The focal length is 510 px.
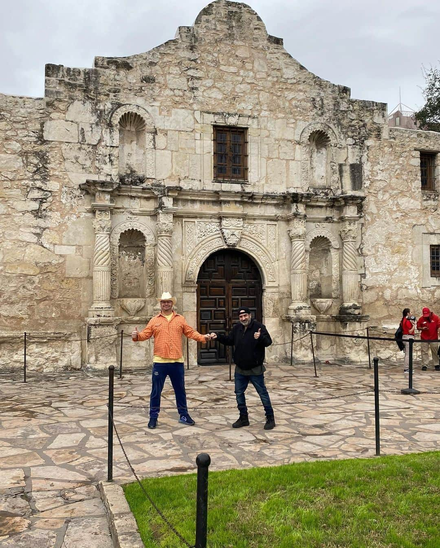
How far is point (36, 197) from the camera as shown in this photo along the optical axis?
1065 centimetres

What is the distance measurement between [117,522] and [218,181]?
9326 millimetres

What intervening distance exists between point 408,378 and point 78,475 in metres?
7.60

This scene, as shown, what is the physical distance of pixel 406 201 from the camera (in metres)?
13.3

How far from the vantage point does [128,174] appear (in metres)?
11.4

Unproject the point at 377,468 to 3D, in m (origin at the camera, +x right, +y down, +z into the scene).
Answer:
(1.41, 1.74, 4.54)

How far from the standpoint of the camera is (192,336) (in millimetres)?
6676

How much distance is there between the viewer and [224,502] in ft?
12.6

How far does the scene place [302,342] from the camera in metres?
11.8

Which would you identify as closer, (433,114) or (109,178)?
(109,178)

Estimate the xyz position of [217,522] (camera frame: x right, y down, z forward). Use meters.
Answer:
(-0.02, 1.74, 3.54)

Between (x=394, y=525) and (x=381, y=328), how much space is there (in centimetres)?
985

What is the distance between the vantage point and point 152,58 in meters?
11.6

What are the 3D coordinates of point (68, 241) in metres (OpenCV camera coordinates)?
(-3.24, -0.69, 10.83)

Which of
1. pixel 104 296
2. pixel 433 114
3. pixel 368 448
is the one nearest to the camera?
pixel 368 448

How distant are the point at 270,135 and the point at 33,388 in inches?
308

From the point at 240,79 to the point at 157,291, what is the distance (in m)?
5.51

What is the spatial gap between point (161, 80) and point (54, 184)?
3.45 metres

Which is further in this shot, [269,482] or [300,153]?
[300,153]

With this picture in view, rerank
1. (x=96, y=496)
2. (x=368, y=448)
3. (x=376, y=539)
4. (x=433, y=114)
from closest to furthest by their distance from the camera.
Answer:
(x=376, y=539), (x=96, y=496), (x=368, y=448), (x=433, y=114)

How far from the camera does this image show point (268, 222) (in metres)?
12.3

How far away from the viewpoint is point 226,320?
11836 mm

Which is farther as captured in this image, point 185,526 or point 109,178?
point 109,178
